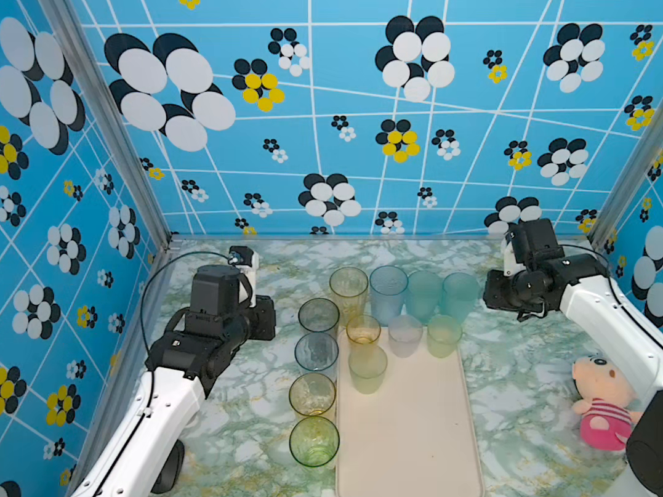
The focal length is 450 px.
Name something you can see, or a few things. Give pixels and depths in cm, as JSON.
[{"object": "tall amber glass", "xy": [349, 295], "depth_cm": 93.3}, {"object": "tall green-teal glass", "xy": [455, 300], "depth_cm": 99.0}, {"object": "pale pink rectangular tray", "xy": [399, 451], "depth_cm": 85.8}]
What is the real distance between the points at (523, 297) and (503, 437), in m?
0.323
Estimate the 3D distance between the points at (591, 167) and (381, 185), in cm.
50.8
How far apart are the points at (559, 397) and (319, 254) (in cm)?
65.4
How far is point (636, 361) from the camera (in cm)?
50.7
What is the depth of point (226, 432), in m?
0.900
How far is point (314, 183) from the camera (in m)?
1.153
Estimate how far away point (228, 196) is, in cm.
117.1
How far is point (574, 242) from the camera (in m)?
1.229
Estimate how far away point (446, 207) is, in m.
1.213
